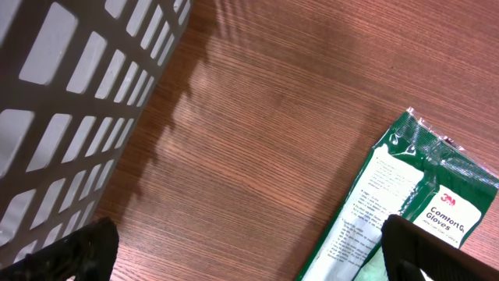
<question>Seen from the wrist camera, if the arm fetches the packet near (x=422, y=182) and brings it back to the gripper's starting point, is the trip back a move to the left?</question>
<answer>yes</answer>
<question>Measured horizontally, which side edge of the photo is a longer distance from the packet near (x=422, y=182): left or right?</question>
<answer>left</answer>
